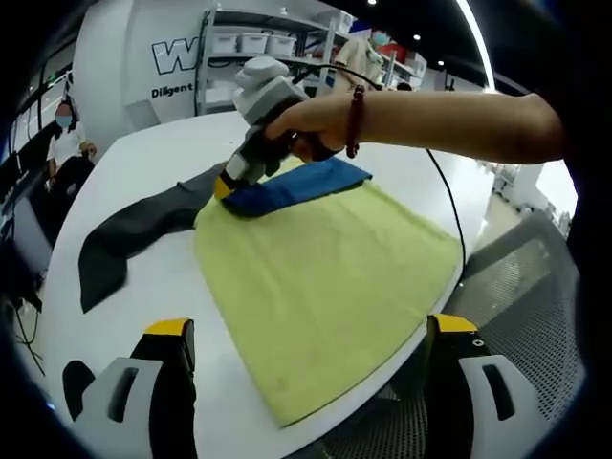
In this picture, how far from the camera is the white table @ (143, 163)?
approximately 376 mm

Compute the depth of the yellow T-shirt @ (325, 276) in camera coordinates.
approximately 216 mm

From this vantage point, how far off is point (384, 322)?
approximately 181 mm

